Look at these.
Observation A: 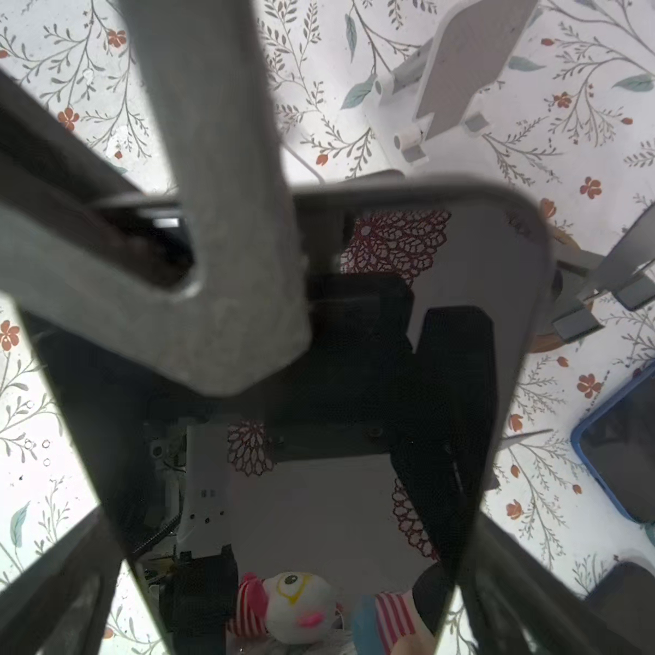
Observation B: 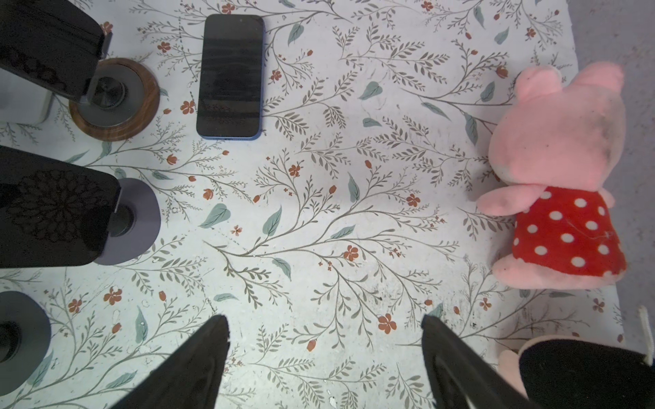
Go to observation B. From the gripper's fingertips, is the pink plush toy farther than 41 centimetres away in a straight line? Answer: No.
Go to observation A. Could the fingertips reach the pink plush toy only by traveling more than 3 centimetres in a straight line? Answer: No.
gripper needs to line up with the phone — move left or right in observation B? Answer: Left.
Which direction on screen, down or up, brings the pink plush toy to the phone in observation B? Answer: Up.
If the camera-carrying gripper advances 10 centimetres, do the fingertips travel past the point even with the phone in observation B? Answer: No.
